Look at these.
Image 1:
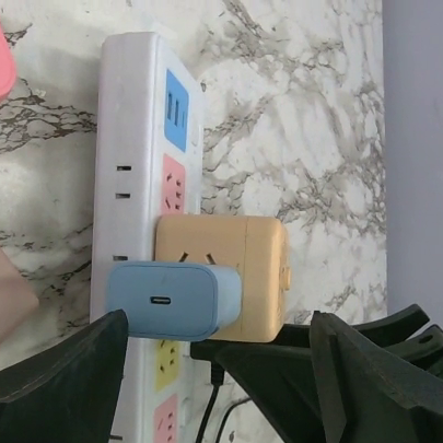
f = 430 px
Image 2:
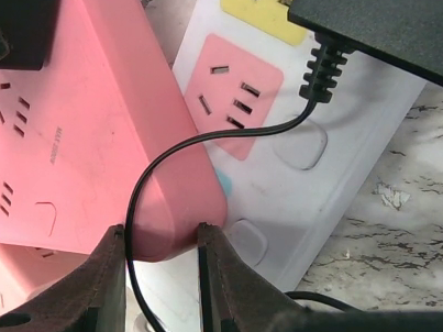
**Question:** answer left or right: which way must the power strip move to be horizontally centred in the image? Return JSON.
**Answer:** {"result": "left"}

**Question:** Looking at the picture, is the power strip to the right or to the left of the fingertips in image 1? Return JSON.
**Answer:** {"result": "left"}

